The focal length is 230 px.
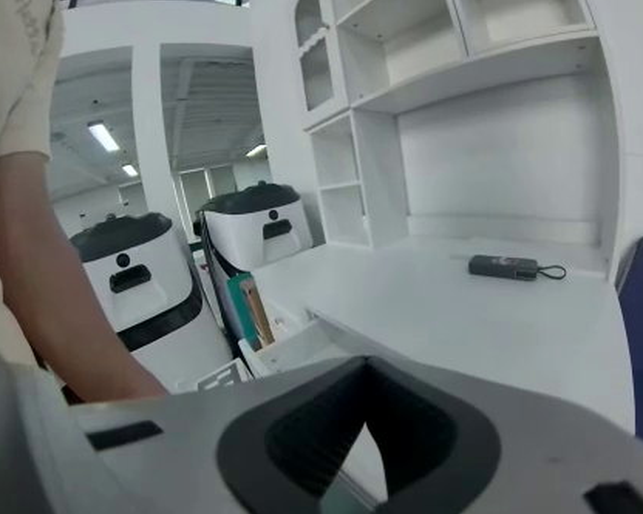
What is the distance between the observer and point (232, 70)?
221.4cm

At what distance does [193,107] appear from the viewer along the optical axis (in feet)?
9.497

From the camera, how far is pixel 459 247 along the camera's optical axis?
2.213 feet

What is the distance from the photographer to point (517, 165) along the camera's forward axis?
52.9 cm

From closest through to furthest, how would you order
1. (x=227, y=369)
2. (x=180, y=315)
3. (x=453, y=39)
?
(x=227, y=369) < (x=453, y=39) < (x=180, y=315)

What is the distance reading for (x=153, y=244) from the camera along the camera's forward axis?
3.048 ft

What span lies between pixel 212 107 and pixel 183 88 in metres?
0.911

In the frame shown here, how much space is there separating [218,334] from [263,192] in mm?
799

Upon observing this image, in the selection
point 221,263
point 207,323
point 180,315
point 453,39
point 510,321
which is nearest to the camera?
point 510,321

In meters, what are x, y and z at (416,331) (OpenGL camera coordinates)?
(0.163, -0.133, -0.377)

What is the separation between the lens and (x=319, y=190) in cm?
100.2

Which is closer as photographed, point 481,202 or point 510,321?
point 510,321

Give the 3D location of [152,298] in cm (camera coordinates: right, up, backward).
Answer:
(-72.6, -18.4, -91.4)

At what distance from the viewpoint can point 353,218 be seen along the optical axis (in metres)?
1.128

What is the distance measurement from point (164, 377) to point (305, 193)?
4.334ft

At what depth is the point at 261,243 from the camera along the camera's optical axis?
48.00 inches

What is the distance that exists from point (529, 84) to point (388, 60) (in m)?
0.566

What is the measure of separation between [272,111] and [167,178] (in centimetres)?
93.5

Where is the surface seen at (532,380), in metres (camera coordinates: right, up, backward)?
(0.260, -0.168, -0.206)

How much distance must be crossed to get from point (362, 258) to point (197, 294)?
85.3 centimetres

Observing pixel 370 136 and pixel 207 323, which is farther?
pixel 207 323

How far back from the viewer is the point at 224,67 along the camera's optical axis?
210.3 centimetres

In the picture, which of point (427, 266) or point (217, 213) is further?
point (217, 213)
